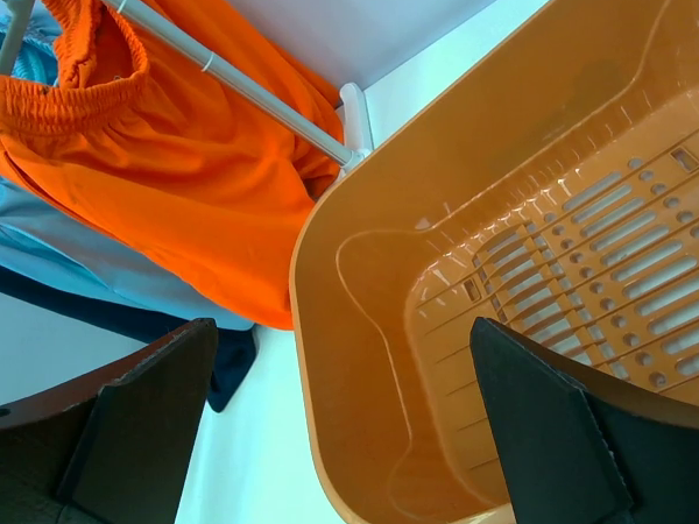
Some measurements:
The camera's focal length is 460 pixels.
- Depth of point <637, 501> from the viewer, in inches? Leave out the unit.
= 2.6
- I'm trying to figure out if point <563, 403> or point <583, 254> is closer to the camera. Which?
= point <563, 403>
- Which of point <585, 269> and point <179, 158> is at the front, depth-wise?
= point <585, 269>
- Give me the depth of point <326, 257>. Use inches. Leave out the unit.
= 15.8
